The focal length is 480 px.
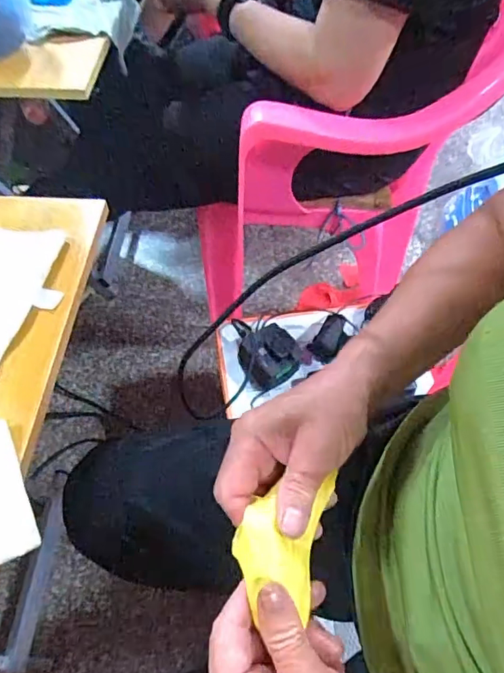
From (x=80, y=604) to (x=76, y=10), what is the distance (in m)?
0.862

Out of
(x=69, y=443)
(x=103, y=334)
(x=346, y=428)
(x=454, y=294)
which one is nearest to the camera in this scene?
(x=346, y=428)

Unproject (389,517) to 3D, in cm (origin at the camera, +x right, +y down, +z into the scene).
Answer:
(9.8, 12.9, 33.3)

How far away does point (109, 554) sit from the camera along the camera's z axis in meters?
0.785

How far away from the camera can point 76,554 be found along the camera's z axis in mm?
773

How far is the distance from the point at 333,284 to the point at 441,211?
15.26 inches

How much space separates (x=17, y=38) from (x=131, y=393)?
1.930 feet

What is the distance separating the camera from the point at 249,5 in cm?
65.3

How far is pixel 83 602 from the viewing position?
739 mm

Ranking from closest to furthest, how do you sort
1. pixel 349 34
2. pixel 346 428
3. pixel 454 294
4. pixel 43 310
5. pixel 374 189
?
pixel 346 428, pixel 454 294, pixel 43 310, pixel 349 34, pixel 374 189

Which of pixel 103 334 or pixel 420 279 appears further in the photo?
pixel 103 334

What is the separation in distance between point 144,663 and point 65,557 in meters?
0.201

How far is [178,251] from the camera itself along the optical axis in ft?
3.865

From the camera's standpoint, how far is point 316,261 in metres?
1.180

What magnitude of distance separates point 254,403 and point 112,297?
0.507 meters

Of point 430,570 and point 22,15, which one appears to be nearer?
point 430,570

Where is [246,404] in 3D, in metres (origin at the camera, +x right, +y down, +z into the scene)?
(-0.006, 0.106, 0.738)

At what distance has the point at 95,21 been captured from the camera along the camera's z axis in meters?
0.721

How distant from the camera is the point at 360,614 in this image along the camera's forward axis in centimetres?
32.7

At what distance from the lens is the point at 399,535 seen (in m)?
0.318

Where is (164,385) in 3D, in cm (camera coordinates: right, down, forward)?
(-17.2, 10.0, 97.3)

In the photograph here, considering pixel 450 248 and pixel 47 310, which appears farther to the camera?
pixel 47 310

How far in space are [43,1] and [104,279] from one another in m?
0.533
